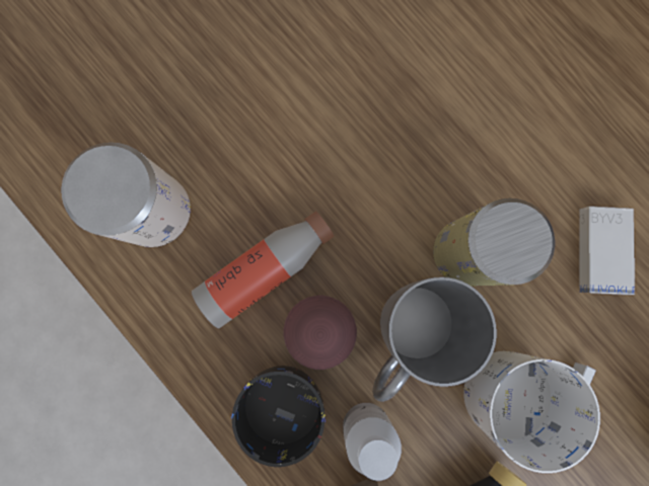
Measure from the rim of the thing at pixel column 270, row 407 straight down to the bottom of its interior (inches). 1.8
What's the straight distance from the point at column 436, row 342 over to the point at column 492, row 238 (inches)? 5.9
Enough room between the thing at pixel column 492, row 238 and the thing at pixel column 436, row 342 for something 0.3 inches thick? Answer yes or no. Yes.
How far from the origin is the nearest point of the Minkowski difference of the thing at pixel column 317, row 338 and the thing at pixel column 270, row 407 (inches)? 0.3
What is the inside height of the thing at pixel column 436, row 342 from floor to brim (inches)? 3.9
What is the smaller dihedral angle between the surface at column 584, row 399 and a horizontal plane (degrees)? 88
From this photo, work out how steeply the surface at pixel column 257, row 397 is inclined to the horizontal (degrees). 0
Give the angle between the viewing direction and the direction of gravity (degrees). 6
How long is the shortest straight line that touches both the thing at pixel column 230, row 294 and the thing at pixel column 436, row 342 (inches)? 3.1
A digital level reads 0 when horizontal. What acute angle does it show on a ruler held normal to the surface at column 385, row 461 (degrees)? 90
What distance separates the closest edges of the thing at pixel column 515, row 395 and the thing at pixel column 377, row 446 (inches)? 2.9
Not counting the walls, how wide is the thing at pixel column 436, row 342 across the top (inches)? 3.1
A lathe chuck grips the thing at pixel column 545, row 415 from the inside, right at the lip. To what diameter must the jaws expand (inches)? 3.4
